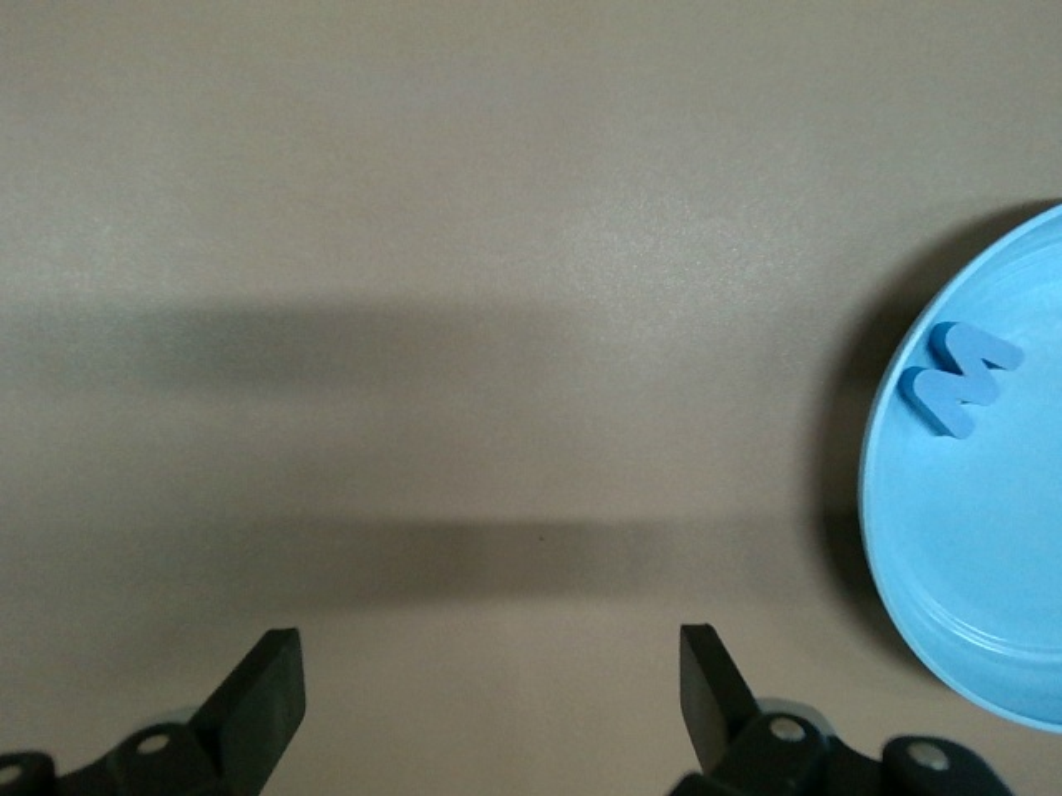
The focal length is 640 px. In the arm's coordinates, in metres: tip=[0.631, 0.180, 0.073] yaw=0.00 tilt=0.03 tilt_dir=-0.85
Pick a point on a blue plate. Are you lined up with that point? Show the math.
Blue plate: pixel (959, 480)
Going straight down, the gripper lands at: (499, 532)
Offset right in the image ≈ 0.174 m
Offset up in the image ≈ 0.017 m
Image right, in the arm's axes = (cos(yaw), sin(yaw)) = (cos(0.00), sin(0.00)) = (1.000, 0.000)
Image up, in the arm's axes = (-sin(yaw), cos(yaw)) = (0.000, 1.000)
Move = offset right × image right + offset up × image up = 0.174 × (1.000, 0.000) + 0.017 × (0.000, 1.000) = (0.174, 0.017) m
Goal = tip + move = (0.631, 0.180) + (0.174, 0.017) = (0.805, 0.197) m
Length of the move = √(0.174² + 0.017²) = 0.175 m
Lined up (within 0.02 m)? 0.175 ≥ 0.02, so no
